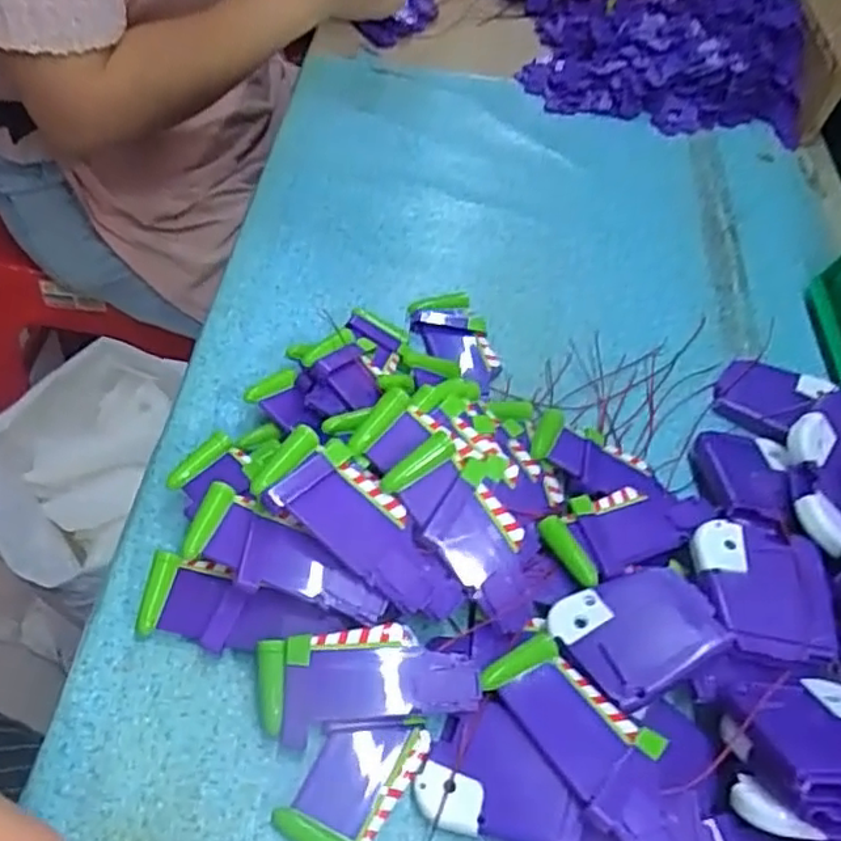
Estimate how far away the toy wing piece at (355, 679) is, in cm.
31.1
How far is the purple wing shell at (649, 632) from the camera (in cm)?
31.2
